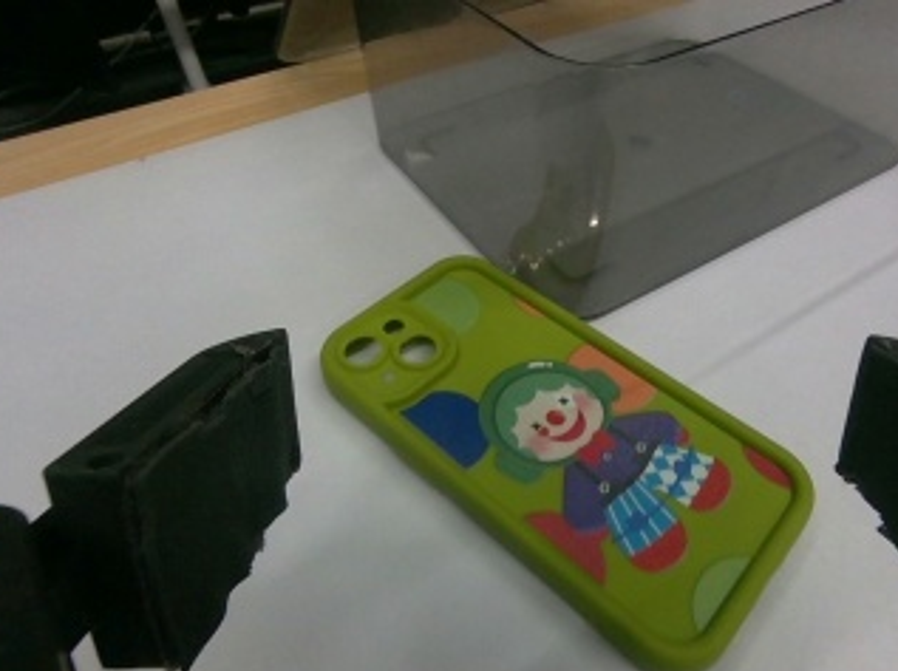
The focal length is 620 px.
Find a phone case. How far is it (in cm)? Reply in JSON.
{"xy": [638, 496], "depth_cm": 17.3}
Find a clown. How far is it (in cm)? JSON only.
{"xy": [627, 460], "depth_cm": 18.1}
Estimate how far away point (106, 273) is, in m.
0.25
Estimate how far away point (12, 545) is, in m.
0.06
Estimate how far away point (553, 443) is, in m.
0.18
